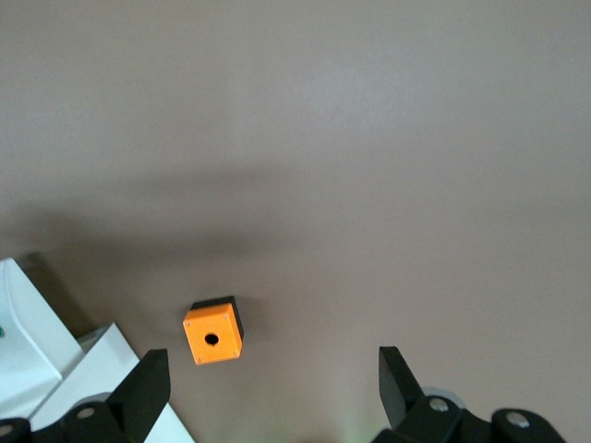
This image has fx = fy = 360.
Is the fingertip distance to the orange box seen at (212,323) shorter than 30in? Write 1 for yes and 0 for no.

1

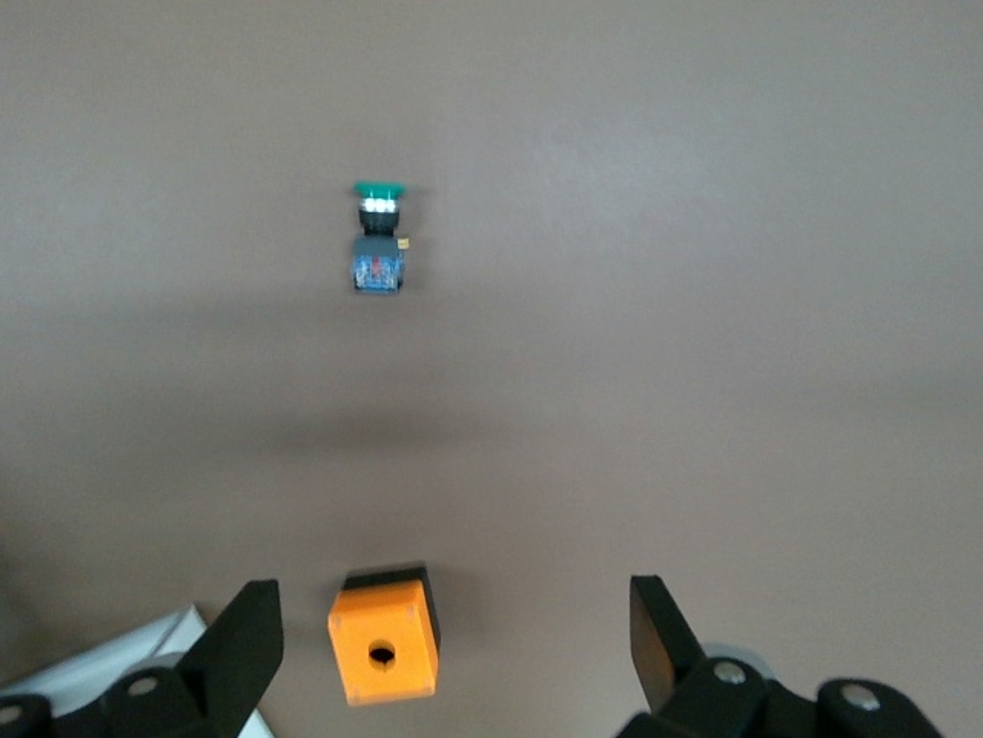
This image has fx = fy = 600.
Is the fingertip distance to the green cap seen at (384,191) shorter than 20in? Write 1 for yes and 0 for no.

1

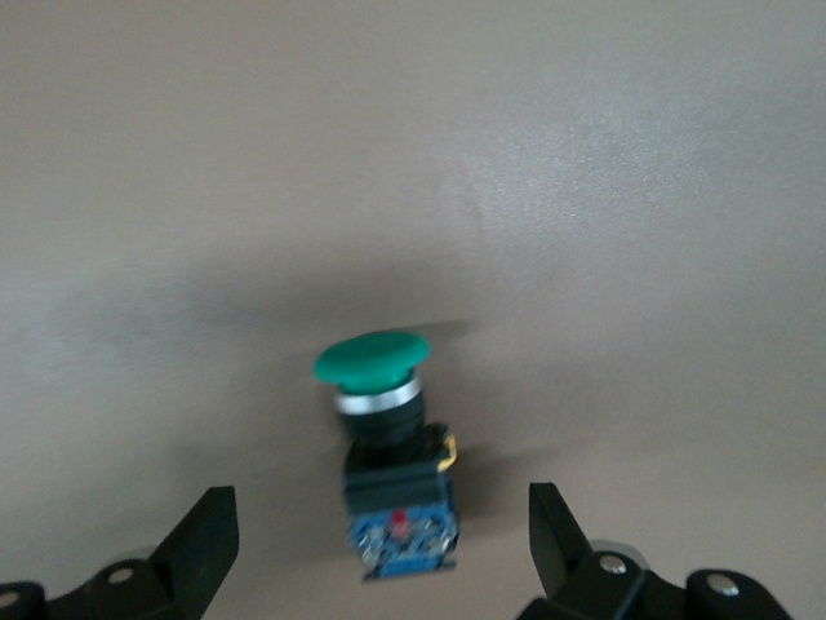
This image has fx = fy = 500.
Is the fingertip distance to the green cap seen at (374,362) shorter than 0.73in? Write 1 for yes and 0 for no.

0

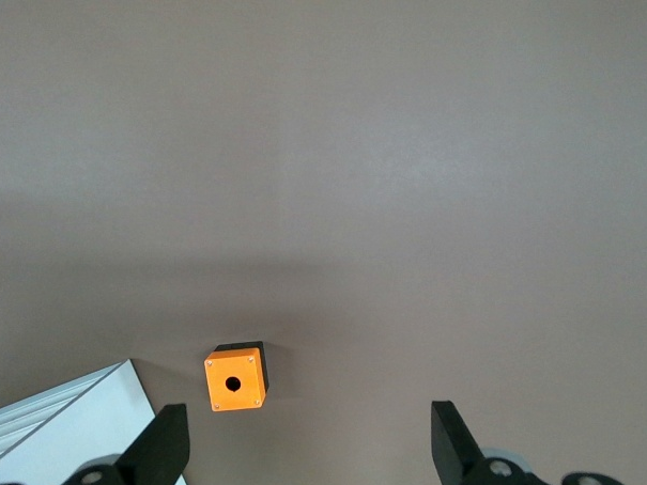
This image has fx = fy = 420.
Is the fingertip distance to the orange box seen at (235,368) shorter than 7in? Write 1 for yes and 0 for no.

0

